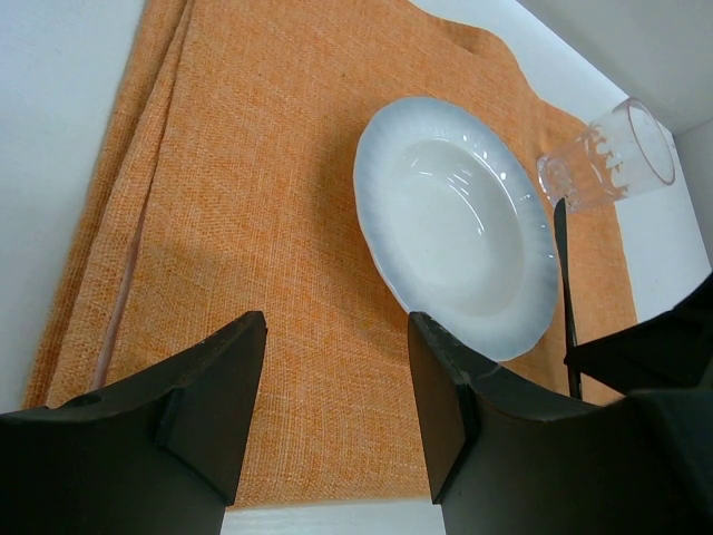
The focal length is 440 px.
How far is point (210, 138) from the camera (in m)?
0.226
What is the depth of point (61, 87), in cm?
20.7
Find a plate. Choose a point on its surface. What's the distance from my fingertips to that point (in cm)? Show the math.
Where the fingertips would meet: pixel (342, 321), depth: about 14.9 cm
Plate: pixel (453, 222), depth: about 31.8 cm
Forward = object depth - fingertip depth = 31.8 - 14.9 = 16.9 cm
Right of the fingertips: about 7.5 cm
Down from the fingertips: about -5.4 cm
Straight-line distance = sqrt(forward^2 + right^2 + down^2) = sqrt(16.9^2 + 7.5^2 + (-5.4)^2) = 19.3 cm
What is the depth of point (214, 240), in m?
0.211
